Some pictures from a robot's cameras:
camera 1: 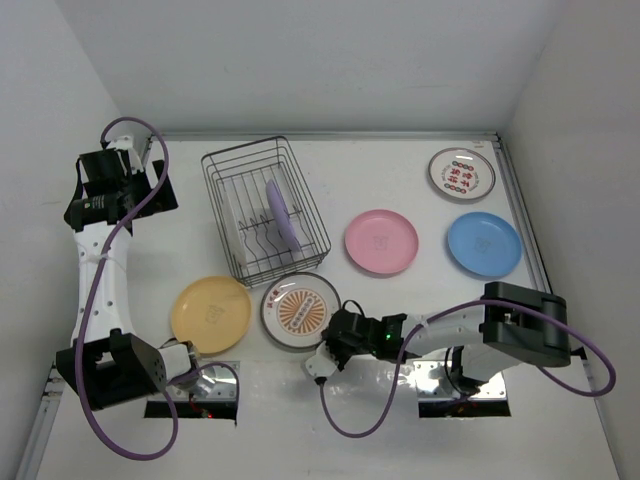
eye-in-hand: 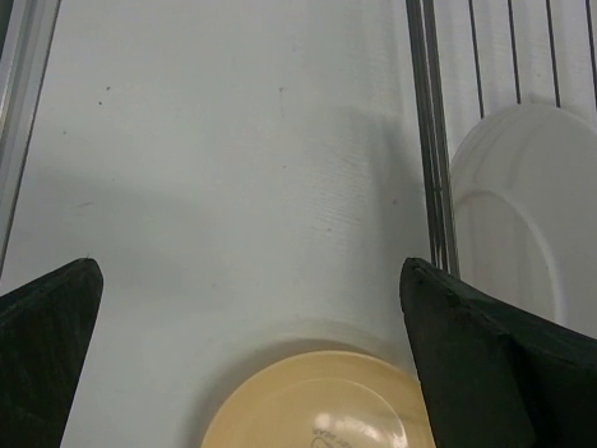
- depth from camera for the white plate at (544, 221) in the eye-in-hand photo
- approximately 25.6 centimetres
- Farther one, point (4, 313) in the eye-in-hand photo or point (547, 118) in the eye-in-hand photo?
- point (547, 118) in the eye-in-hand photo
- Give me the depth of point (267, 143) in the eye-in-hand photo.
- approximately 38.2 centimetres
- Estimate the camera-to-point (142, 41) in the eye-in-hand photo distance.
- approximately 36.9 centimetres
